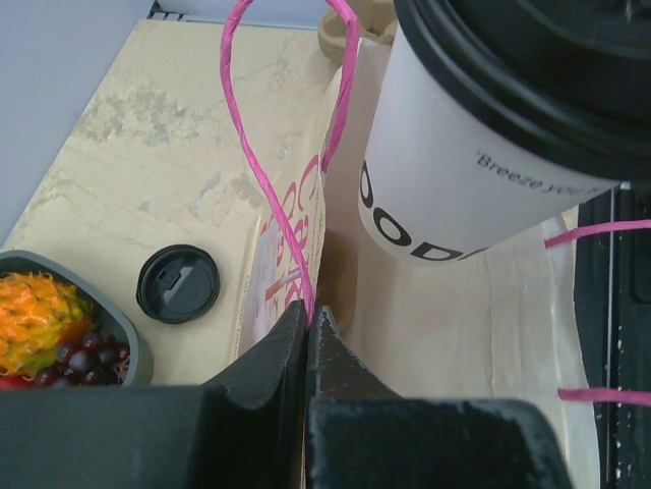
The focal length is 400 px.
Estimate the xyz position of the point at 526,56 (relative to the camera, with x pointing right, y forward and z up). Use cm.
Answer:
(3.4, 6.9, 3.4)

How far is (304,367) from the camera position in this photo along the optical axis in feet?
0.31

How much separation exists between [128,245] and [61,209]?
128 mm

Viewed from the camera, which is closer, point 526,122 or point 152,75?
point 526,122

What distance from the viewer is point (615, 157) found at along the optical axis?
0.240 ft

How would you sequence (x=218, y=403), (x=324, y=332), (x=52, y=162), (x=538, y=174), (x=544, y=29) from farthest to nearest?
(x=52, y=162), (x=324, y=332), (x=538, y=174), (x=544, y=29), (x=218, y=403)

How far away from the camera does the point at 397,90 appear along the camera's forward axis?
0.11m

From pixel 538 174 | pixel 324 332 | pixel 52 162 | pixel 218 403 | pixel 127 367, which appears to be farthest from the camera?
pixel 52 162

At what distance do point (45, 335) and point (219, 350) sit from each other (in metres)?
0.17

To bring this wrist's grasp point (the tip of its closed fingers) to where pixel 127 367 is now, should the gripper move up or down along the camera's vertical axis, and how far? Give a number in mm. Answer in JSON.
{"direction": "down", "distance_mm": 100}

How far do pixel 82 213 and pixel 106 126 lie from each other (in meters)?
0.14

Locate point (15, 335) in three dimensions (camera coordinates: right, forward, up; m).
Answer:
(-0.297, 0.368, -0.083)

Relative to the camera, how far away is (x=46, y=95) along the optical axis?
54.8cm

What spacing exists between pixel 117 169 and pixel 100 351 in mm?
273

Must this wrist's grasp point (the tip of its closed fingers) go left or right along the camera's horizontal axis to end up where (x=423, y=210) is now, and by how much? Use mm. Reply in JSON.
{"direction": "right", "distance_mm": 38}

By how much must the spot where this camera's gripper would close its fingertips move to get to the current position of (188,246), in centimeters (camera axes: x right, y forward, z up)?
(-15.8, 31.2, 2.6)

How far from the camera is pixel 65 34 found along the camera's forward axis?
0.56 m

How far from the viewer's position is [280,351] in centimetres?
9.6

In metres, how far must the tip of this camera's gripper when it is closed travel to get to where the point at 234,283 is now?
0.33

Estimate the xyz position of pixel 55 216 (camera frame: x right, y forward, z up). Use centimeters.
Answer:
(-37.8, 53.6, 4.2)

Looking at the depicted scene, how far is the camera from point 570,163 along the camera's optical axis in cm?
7.7

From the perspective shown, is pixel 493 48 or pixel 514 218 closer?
pixel 493 48

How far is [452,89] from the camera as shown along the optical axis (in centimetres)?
8.0

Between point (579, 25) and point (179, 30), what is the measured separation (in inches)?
28.74

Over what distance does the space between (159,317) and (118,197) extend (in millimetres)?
203

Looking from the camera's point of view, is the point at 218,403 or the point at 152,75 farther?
the point at 152,75

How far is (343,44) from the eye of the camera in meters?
0.49
